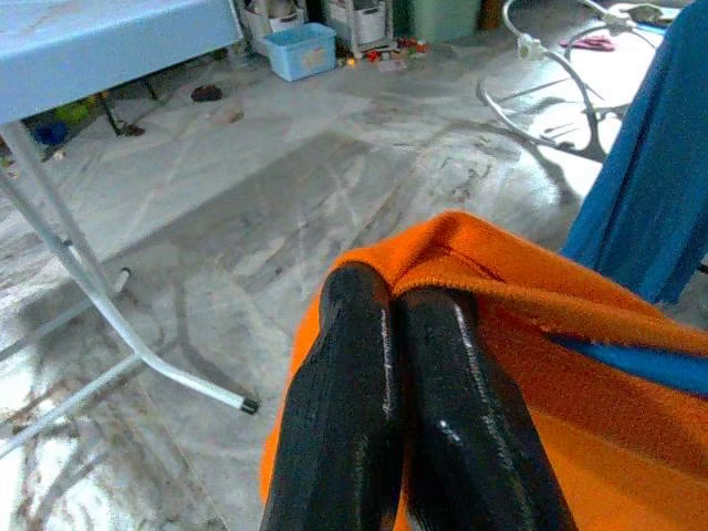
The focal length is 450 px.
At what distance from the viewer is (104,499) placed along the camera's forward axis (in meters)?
0.790

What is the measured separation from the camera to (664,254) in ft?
2.367

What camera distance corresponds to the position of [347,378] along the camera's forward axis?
0.202ft

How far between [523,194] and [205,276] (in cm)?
92.9

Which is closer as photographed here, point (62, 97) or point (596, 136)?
point (62, 97)

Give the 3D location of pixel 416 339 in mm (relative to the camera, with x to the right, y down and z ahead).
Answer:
(9, 12, 72)

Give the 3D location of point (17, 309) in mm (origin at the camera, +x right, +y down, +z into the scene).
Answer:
(-858, 112, 1125)

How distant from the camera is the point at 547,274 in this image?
0.312 feet

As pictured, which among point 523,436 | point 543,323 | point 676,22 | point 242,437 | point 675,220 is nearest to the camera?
point 523,436

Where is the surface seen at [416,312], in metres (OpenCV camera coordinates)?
(0.010, 0.008, 0.077)

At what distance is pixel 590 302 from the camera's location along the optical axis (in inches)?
3.35

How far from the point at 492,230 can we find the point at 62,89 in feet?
1.165

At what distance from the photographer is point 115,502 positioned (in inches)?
30.93

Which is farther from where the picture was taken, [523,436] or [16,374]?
[16,374]

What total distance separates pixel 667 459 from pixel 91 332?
47.05 inches

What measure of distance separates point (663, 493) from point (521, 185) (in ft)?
4.492

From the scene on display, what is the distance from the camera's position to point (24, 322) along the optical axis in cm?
109.3

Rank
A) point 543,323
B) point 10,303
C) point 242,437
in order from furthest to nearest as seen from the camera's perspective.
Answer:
point 10,303
point 242,437
point 543,323

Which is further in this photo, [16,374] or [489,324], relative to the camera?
[16,374]

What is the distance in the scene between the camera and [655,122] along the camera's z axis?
572 mm

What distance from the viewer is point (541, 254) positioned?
0.097 metres

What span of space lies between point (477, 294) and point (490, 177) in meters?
1.399

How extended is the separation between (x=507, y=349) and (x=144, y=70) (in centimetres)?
38.1
